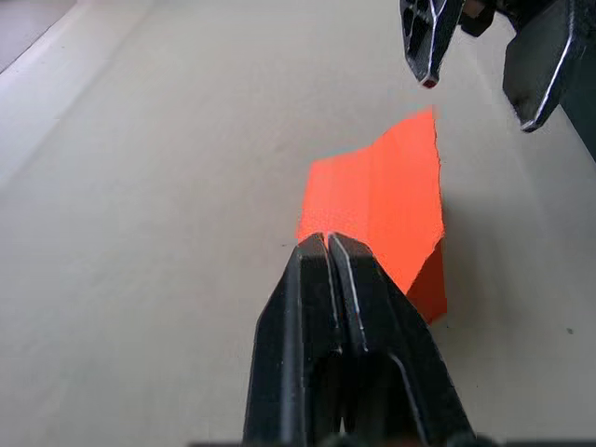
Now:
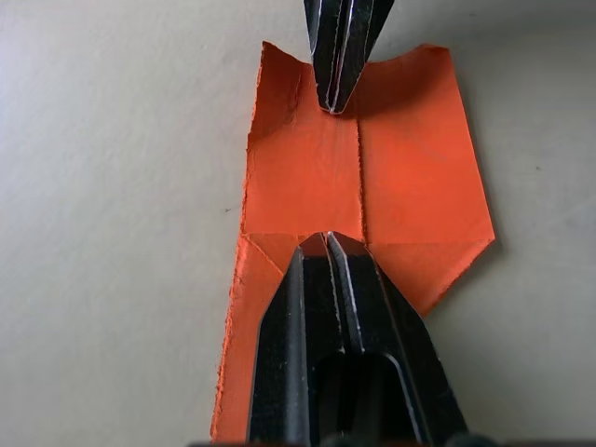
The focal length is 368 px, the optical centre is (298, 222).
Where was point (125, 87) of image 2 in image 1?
[207, 155]
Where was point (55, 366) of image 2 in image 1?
[149, 331]
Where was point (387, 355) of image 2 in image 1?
on the gripper
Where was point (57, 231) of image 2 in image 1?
[153, 243]
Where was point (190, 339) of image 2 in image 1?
[245, 329]
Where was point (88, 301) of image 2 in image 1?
[175, 293]
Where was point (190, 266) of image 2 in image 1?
[248, 284]
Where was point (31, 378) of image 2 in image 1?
[131, 336]
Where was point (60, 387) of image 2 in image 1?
[153, 345]
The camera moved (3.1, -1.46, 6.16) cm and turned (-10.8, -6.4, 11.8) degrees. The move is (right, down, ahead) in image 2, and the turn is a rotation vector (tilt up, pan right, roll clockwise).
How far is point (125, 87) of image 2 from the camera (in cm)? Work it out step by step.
Same point in image 1: (207, 155)
Lens distortion: small
Corrected for the turn = (207, 155) rotated by (10.8, 6.4, -11.8) degrees = (227, 100)
Disparity in x = 227 - 125 = 102 px
Pixels from centre = 227 - 298 = -71 px
Depth = (focal length * move right - pixels from centre * move ahead) / disparity = (368 * 3.1 - (-71) * 6.16) / 102 = (1140.8 - (-437.36)) / 102 = 1578.16 / 102 = 15.5 cm
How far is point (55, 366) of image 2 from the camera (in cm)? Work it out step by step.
Same point in image 1: (149, 331)
Lens distortion: small
Corrected for the turn = (149, 331) rotated by (10.8, 6.4, -11.8) degrees = (216, 278)
Disparity in x = 216 - 55 = 161 px
Pixels from centre = 216 - 298 = -82 px
Depth = (focal length * move right - pixels from centre * move ahead) / disparity = (368 * 3.1 - (-82) * 6.16) / 161 = (1140.8 - (-505.12)) / 161 = 1645.92 / 161 = 10.2 cm
